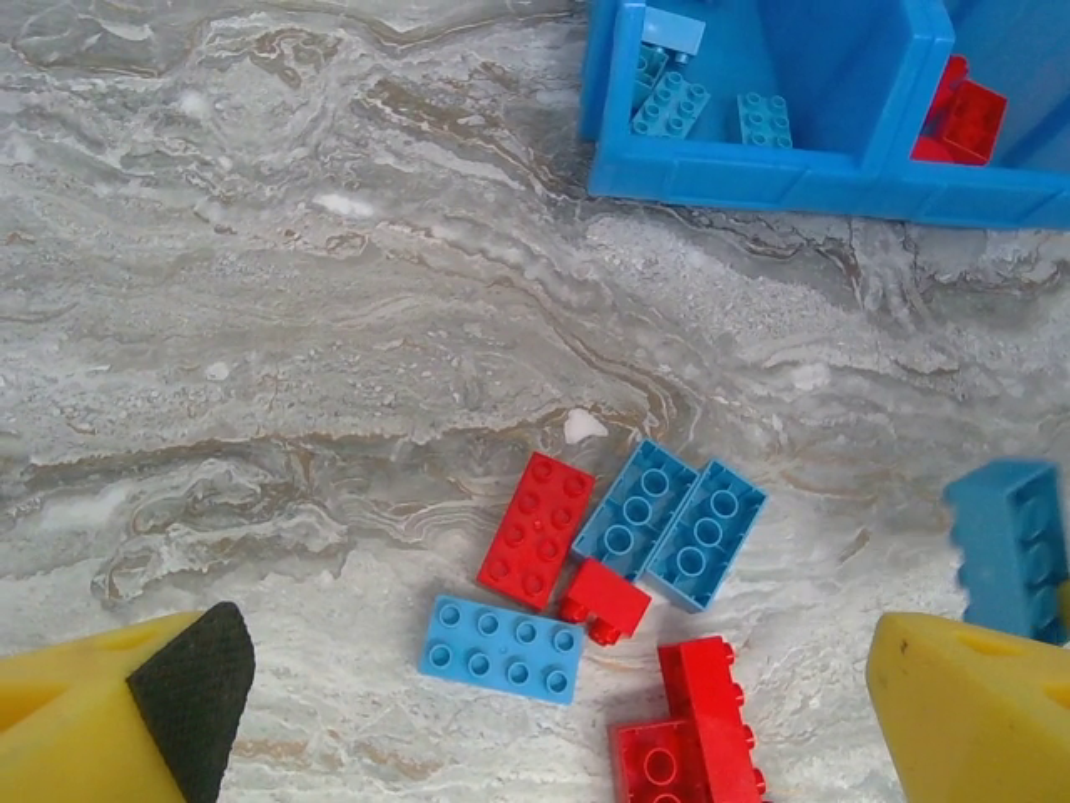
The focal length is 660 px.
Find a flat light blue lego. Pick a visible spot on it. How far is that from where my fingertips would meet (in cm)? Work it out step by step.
Where the fingertips would meet: pixel (552, 649), depth ≈ 9.3 cm
Flat light blue lego: pixel (500, 648), depth ≈ 26.8 cm
Ahead = object depth − fingertip depth = 26.8 − 9.3 = 17.5 cm
Right of the fingertips ≈ -1.9 cm
Down from the fingertips ≈ 6.6 cm
Total distance = √(ahead² + right² + down²) = √(17.5² + (-1.9)² + 6.6²) = 18.8 cm
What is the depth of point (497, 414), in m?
0.327
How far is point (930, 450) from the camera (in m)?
0.353
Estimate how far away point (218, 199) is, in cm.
35.2
